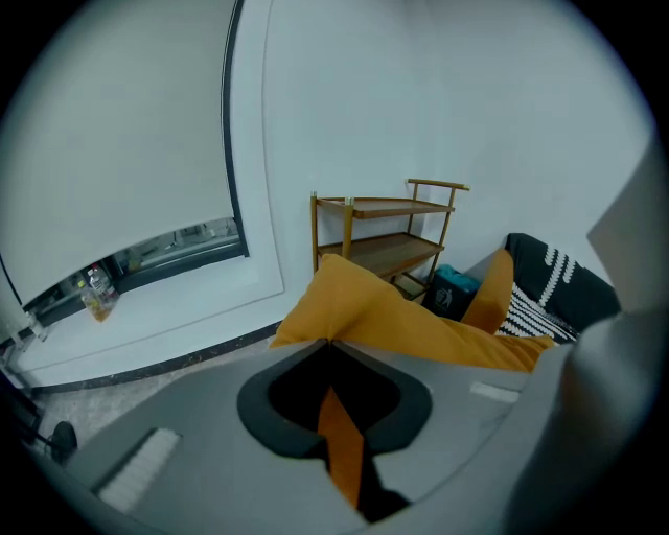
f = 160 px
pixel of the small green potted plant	not in the image
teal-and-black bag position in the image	452,291
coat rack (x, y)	not in frame
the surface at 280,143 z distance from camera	45.1 cm
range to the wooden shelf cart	92.5 cm
